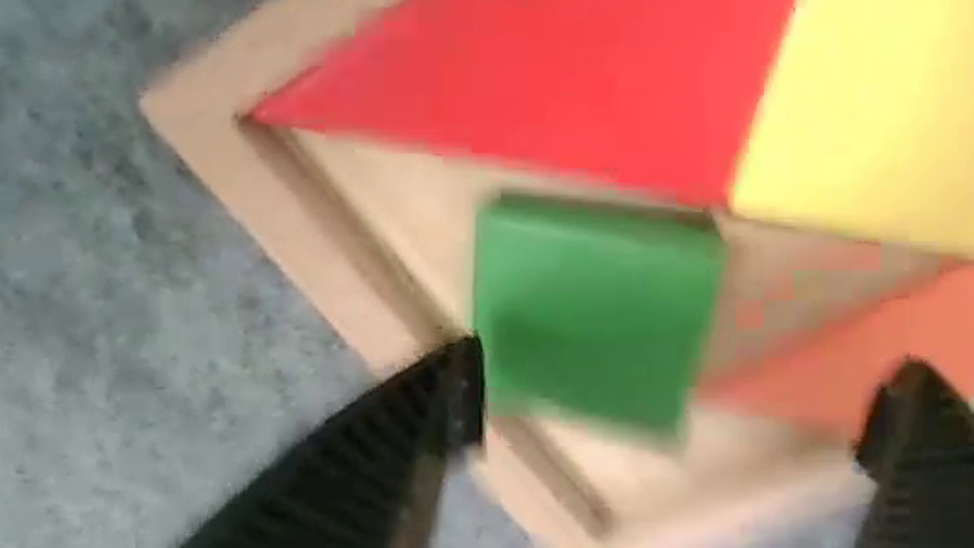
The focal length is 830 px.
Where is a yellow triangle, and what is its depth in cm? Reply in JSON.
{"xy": [934, 115], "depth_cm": 11.9}
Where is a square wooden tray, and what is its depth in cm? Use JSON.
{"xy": [622, 514], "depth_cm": 16.3}
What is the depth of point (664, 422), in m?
0.139
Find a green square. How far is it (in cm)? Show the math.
Location: (592, 295)
Endpoints: (473, 298), (705, 328)
Apparent size = √((705 - 473)² + (328 - 298)²) = 234 px
Physical size ≈ 3.7 cm
Depth = focal length × physical size / apparent size = 830 × 3.7 / 234 = 13.1 cm
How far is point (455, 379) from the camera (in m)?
0.113
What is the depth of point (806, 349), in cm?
13.9
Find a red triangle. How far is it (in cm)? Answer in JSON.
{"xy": [596, 46], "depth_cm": 11.5}
